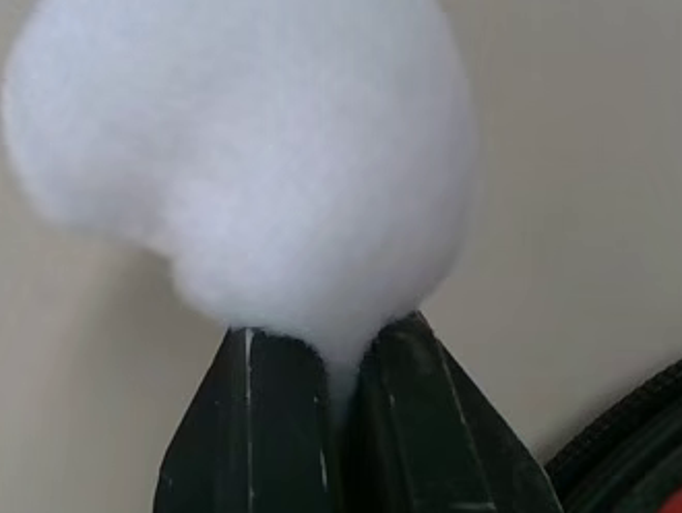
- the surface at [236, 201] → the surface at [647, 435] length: 8.6 cm
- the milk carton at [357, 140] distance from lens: milk carton not found
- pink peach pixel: not in this picture
